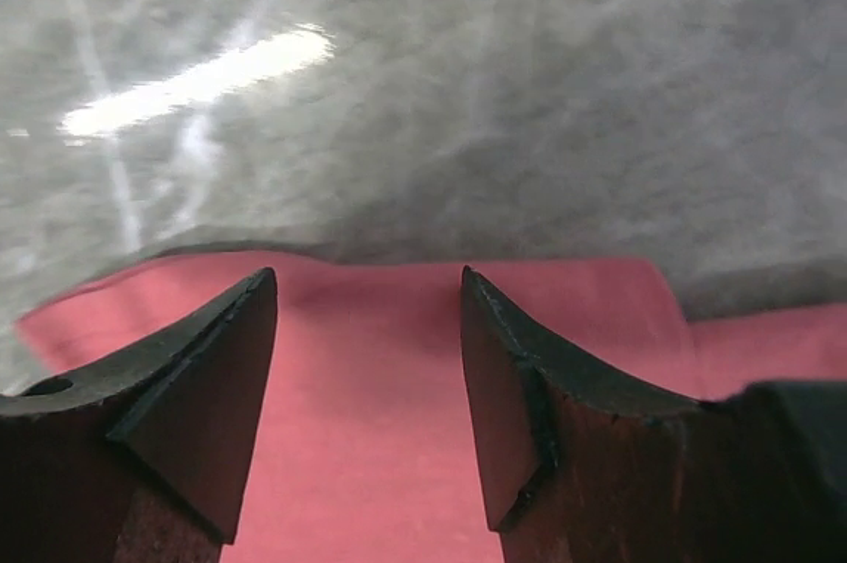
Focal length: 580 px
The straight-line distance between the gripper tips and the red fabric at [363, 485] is 3.3 in.
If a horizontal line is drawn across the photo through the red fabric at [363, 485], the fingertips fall above it.
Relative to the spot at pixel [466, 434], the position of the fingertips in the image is higher.
